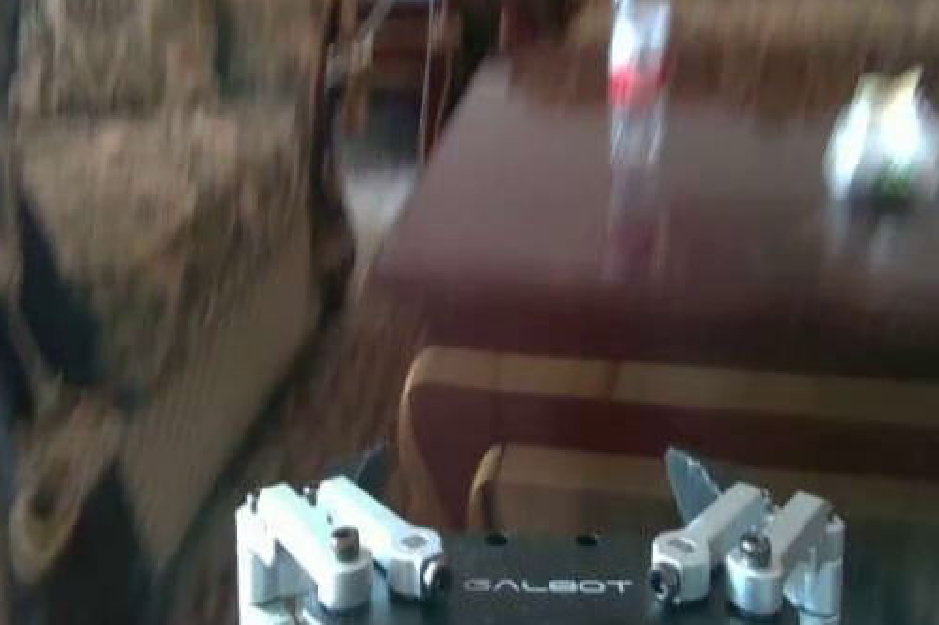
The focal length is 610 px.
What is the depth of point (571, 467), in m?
0.610
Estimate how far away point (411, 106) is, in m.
1.900
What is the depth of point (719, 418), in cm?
56.3
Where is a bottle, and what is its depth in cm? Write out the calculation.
Position in the image: (636, 61)
Edge pixels: (613, 33), (669, 36)
Size in pixels = √((669 − 613)² + (36 − 33)²) = 56 px
Actual size ≈ 6.2 cm
Depth = focal length × actual size ÷ size in pixels = 610 × 6.2 ÷ 56 = 67.5 cm
